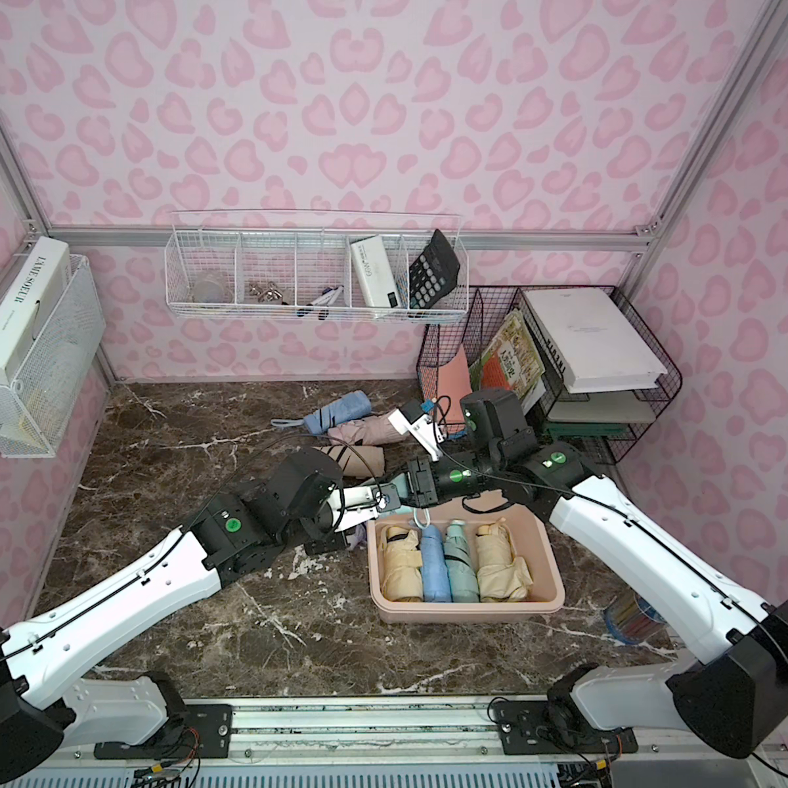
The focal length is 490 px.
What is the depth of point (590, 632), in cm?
84.1
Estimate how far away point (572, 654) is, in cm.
82.4
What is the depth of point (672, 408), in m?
0.94
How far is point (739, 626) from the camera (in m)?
0.41
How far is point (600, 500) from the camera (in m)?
0.51
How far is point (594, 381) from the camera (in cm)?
91.7
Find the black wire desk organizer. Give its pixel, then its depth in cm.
(605, 426), 99.2 cm
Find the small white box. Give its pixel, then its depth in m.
(373, 263), 0.929 m
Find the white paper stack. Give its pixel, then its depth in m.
(595, 348), 0.943 m
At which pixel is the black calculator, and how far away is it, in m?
(432, 274), 0.936 m
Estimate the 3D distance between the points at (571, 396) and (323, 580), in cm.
57.3
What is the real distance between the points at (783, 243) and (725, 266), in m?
0.10
